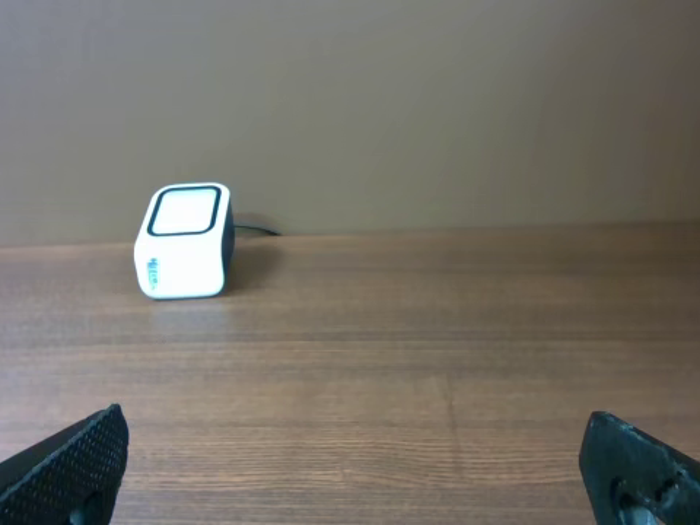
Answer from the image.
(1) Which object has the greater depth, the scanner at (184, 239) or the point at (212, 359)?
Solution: the scanner at (184, 239)
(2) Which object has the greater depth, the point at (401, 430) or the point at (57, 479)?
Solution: the point at (401, 430)
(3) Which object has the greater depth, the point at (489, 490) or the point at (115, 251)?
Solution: the point at (115, 251)
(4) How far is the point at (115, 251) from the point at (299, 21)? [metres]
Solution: 0.37 meters
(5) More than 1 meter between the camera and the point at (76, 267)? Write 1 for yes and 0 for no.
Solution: 0
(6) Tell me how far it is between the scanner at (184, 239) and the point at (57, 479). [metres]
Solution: 0.43 meters
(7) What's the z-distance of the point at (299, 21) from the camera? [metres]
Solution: 0.52 meters
